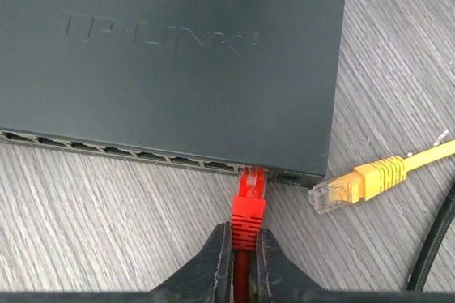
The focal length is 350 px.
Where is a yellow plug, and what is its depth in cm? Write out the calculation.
Location: (372, 177)
Edges: (313, 205), (404, 164)
Span in the image = √((404 - 313)² + (205 - 164)²) = 100 px
Actual span ≈ 4.4 cm
Distance from the camera = focal length × actual span / span in the image = 350 × 4.4 / 100 = 15.4 cm
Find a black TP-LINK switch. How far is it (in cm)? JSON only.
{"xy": [184, 83], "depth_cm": 14.1}
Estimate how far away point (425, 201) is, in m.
0.159
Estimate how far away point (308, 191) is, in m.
0.159
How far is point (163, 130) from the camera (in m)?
0.137
